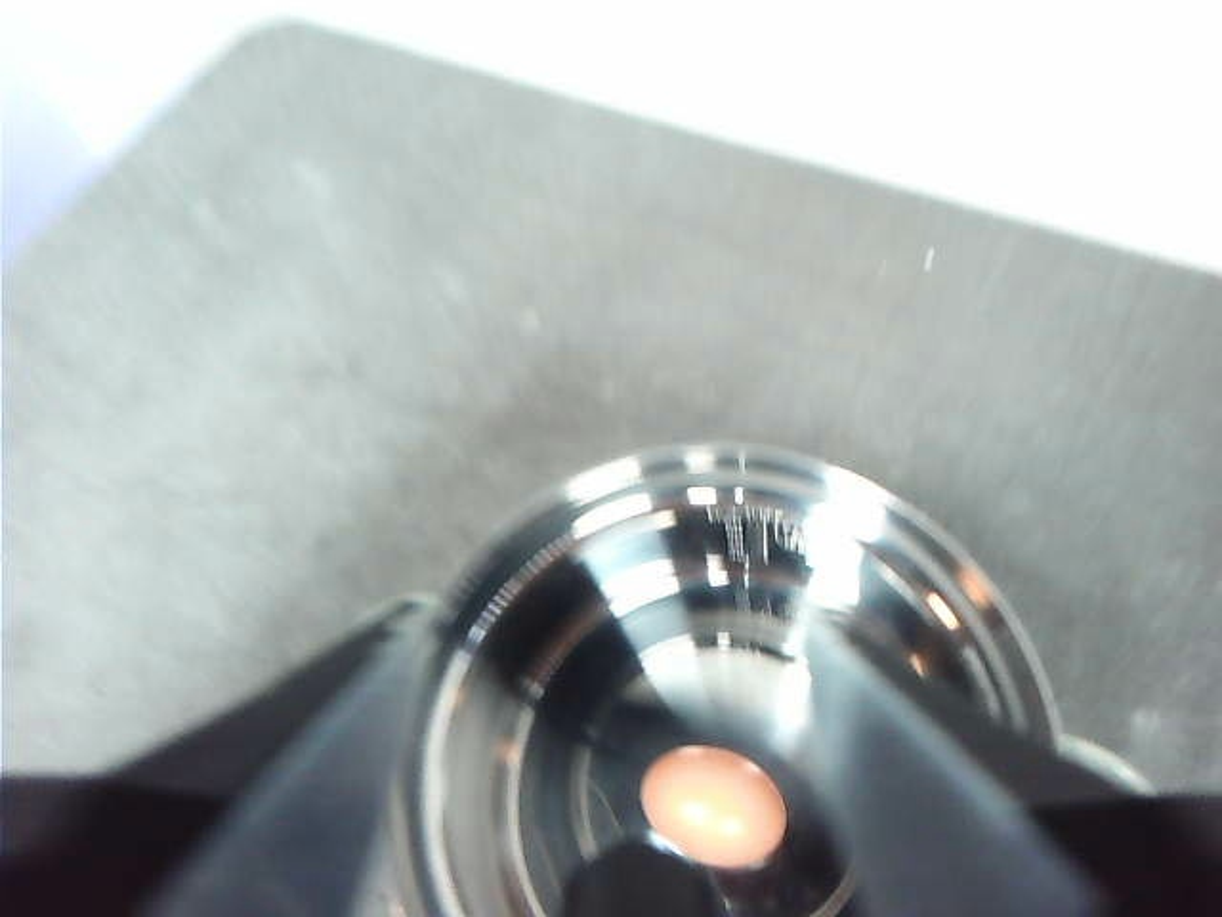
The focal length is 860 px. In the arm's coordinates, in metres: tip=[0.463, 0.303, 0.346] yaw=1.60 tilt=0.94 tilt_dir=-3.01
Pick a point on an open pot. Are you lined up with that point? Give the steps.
Open pot: pixel (745, 652)
Spot straight below the gripper: (710, 868)
Error right in the image ≈ 0.021 m
Error up in the image ≈ 0.096 m
Image right, in the arm's axes = (cos(yaw), sin(yaw)) = (cos(1.60), sin(1.60)) = (-0.029, 1.000)
Image up, in the arm's axes = (-sin(yaw), cos(yaw)) = (-1.000, -0.029)
Move = error right × image right + error up × image up = 0.021 × (-0.029, 1.000) + 0.096 × (-1.000, -0.029) = (-0.097, 0.018) m
New position = tip + move = (0.463, 0.303) + (-0.097, 0.018) = (0.366, 0.321) m
Length of the move = √((-0.097)² + 0.018²) = 0.099 m
Lined up (within 0.02 m)? 0.099 ≥ 0.02, so no
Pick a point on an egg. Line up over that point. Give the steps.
Egg: pixel (711, 805)
Spot straight below the gripper: (710, 868)
Error right in the image ≈ 0.001 m
Error up in the image ≈ 0.026 m
Image right, in the arm's axes = (cos(yaw), sin(yaw)) = (cos(1.60), sin(1.60)) = (-0.029, 1.000)
Image up, in the arm's axes = (-sin(yaw), cos(yaw)) = (-1.000, -0.029)
Move = error right × image right + error up × image up = 0.001 × (-0.029, 1.000) + 0.026 × (-1.000, -0.029) = (-0.026, 0.000) m
New position = tip + move = (0.463, 0.303) + (-0.026, 0.000) = (0.437, 0.303) m
Length of the move = √((-0.026)² + 0.000²) = 0.026 m
Lined up already (within 0.02 m)? 0.026 ≥ 0.02, so no
